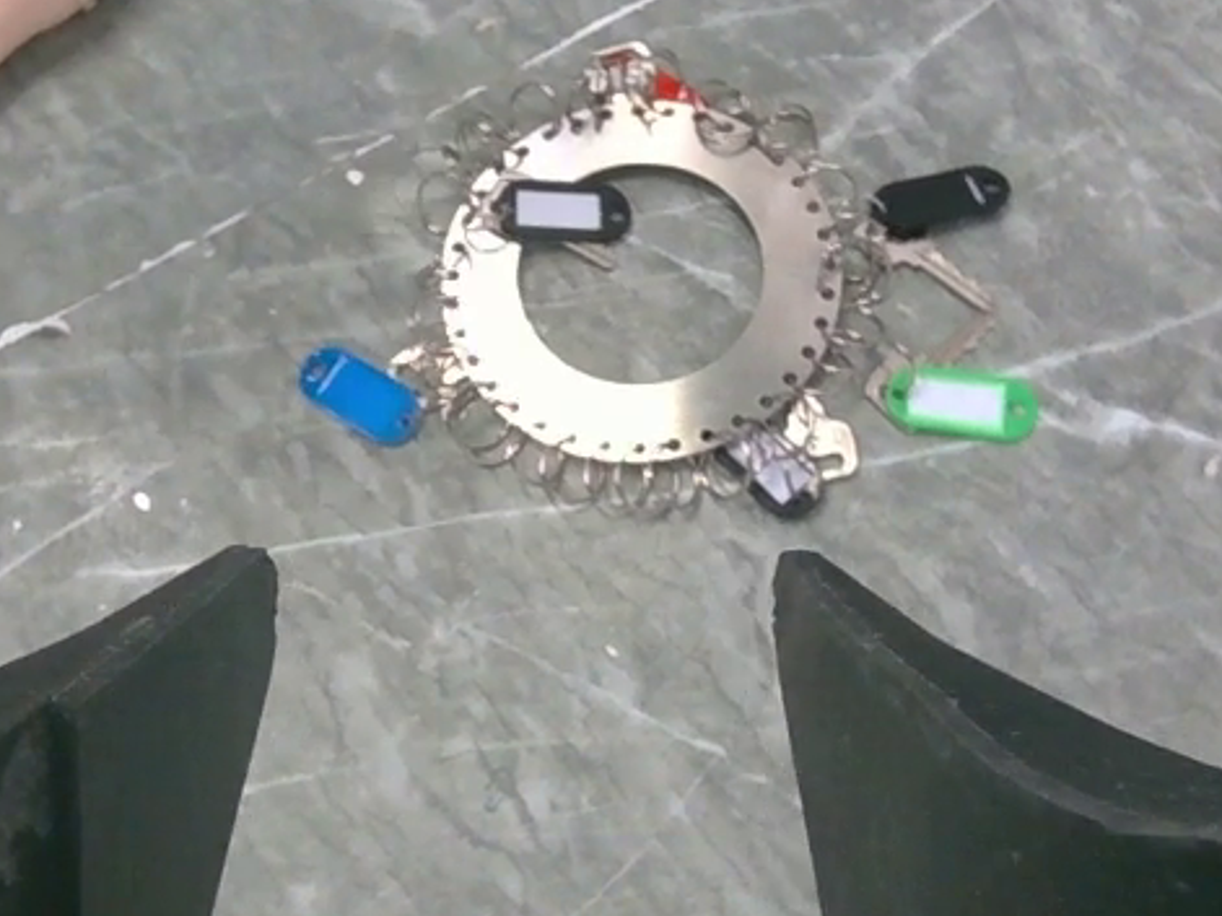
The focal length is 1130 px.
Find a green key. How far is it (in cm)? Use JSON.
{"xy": [956, 403], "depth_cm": 37.4}
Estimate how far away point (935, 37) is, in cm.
42.2
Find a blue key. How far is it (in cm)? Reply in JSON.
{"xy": [361, 393], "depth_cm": 39.2}
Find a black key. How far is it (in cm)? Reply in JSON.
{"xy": [940, 203], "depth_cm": 39.4}
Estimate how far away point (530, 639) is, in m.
0.36
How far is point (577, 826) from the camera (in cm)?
34.6
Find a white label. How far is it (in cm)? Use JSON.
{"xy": [564, 214], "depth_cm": 40.6}
